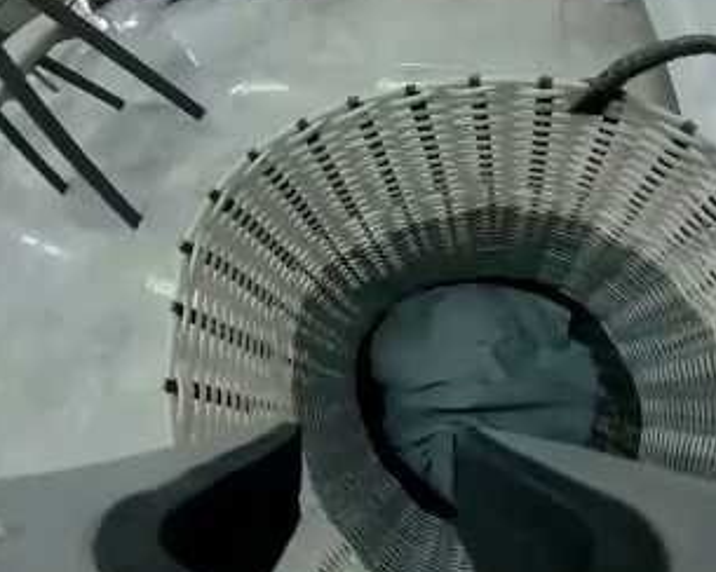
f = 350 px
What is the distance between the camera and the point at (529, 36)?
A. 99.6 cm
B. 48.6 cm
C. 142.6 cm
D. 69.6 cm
D
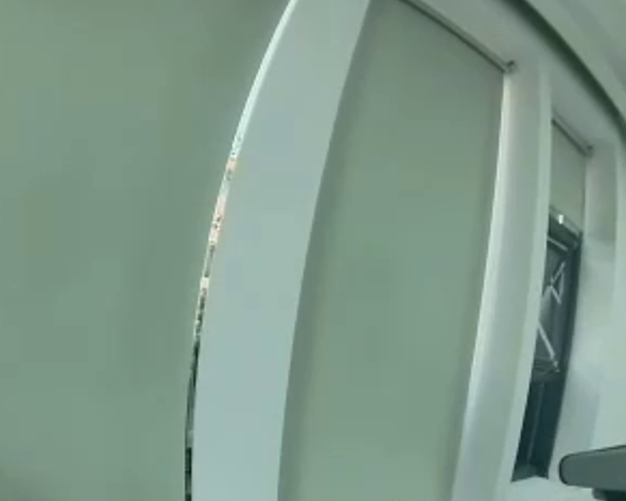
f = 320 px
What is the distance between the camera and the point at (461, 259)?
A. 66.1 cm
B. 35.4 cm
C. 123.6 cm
C
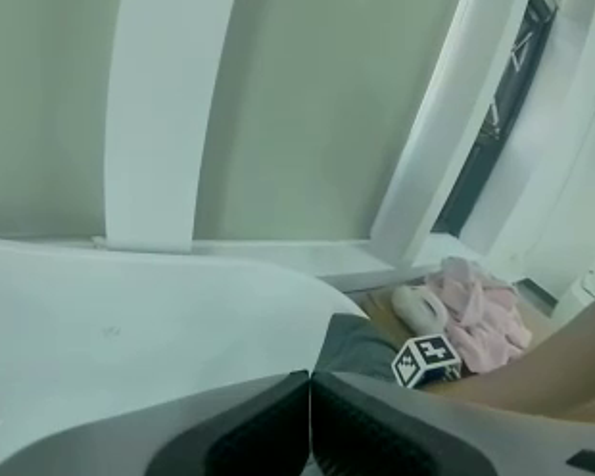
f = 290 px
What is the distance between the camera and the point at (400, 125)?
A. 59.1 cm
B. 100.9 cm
B
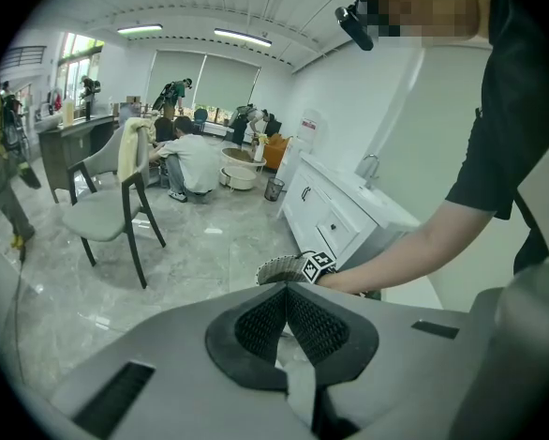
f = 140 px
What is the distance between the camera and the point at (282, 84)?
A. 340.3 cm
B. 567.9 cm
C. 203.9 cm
A
